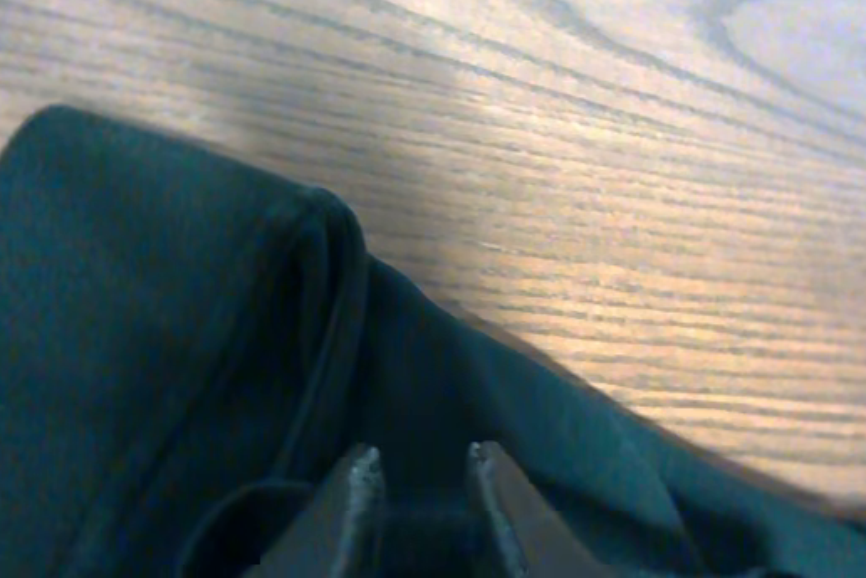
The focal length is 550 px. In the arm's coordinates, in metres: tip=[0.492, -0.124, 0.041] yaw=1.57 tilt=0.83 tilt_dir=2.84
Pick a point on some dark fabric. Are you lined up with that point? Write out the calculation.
Dark fabric: at (158, 340)
Going straight down, the gripper lands at: (363, 467)
Offset right in the image ≈ -0.051 m
Offset up in the image ≈ 0.029 m
Image right, in the arm's axes = (cos(yaw), sin(yaw)) = (cos(1.57), sin(1.57)) = (0.001, 1.000)
Image up, in the arm's axes = (-sin(yaw), cos(yaw)) = (-1.000, 0.001)
Move = offset right × image right + offset up × image up = -0.051 × (0.001, 1.000) + 0.029 × (-1.000, 0.001) = (-0.029, -0.051) m
New position = tip + move = (0.492, -0.124) + (-0.029, -0.051) = (0.463, -0.175) m
Distance to move = √((-0.029)² + (-0.051)²) = 0.059 m
Lined up (within 0.02 m)? 0.059 ≥ 0.02, so no
